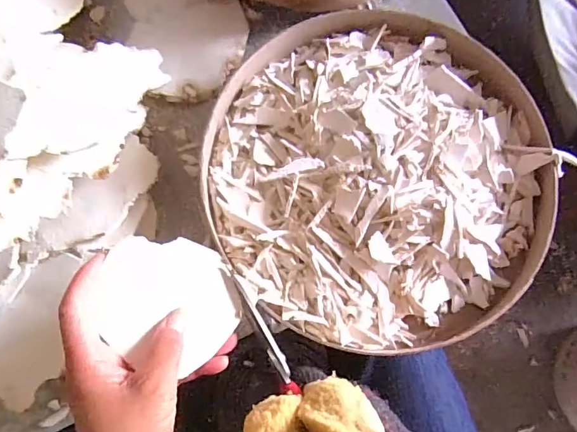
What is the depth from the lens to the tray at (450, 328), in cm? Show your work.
Edge pixels: (199, 180), (560, 180)
True size across the line of sight: about 31.9 cm
Size in the image = 560 - 199 = 361 px
Focal length: about 440 px
Depth = focal length * true size / size in the image = 440 * 31.9 / 361 = 38.9 cm
